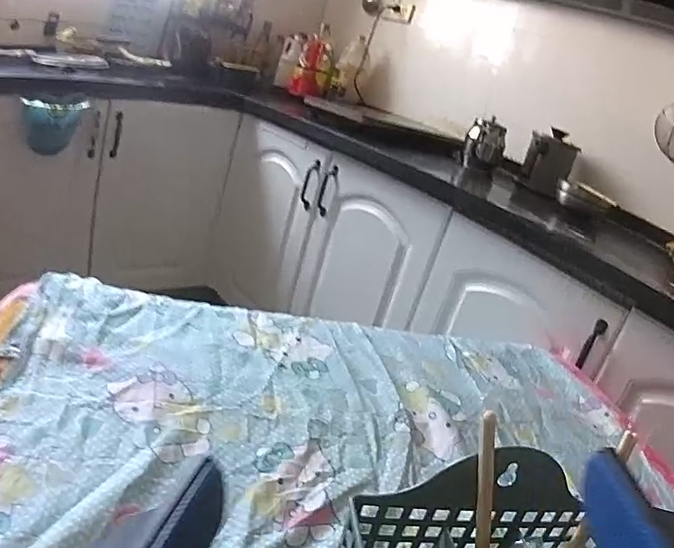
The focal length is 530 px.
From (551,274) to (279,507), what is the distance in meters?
0.633

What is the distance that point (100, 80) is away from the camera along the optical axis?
3.997ft

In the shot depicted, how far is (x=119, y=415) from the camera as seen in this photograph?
0.431 m

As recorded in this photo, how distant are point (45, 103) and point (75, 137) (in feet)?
0.546

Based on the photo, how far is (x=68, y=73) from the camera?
120.6cm

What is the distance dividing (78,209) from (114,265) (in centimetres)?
22.0

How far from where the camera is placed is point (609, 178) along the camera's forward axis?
1.252m

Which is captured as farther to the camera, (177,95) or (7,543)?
(177,95)

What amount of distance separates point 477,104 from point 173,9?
112.4 centimetres

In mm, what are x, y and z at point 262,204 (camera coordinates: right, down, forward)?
(-209, -194, 1477)

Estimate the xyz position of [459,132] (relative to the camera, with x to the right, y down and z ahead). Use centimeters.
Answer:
(37.7, -45.0, 161.3)

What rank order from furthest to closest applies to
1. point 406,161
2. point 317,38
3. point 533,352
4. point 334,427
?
point 317,38, point 406,161, point 533,352, point 334,427

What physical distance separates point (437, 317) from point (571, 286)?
296 millimetres

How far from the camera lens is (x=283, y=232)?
4.620 feet

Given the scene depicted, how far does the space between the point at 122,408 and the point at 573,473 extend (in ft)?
1.519

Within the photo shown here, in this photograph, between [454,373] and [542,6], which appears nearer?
[454,373]

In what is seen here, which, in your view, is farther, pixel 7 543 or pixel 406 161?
pixel 406 161

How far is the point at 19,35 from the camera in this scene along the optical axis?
1.432m

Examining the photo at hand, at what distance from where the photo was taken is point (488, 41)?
60.07 inches

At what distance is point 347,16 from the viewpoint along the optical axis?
1968 millimetres

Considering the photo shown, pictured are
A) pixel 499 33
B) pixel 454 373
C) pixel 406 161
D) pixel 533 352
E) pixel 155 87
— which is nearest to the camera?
pixel 454 373

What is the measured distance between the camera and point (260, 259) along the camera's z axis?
4.932 feet

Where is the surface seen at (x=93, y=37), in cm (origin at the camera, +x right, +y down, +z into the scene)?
(-85.2, -82.4, 157.8)
